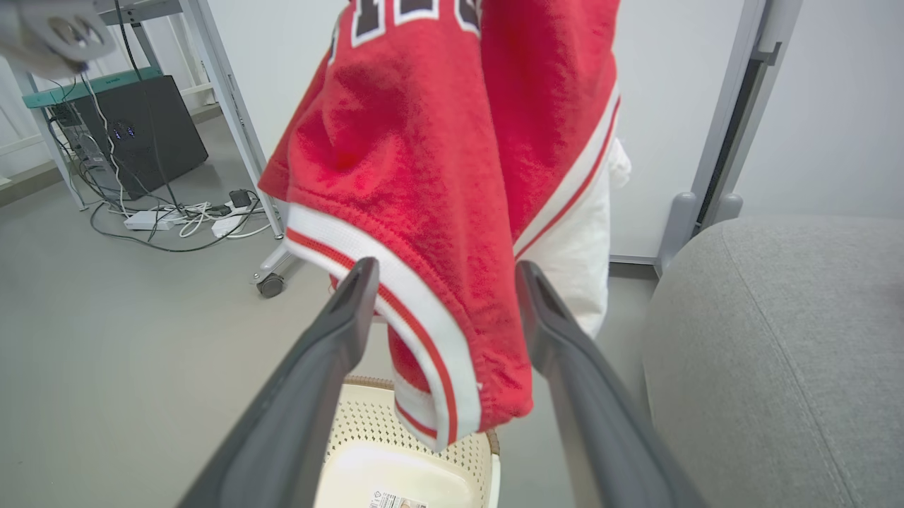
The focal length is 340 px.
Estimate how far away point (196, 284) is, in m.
0.96
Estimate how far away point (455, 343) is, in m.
0.12
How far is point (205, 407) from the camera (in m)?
0.64
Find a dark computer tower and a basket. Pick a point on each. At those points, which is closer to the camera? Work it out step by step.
Dark computer tower: at (145, 97), depth ≈ 153.8 cm
Basket: at (384, 471), depth ≈ 51.0 cm
Depths: 51.0 < 153.8
Closer to the camera: basket
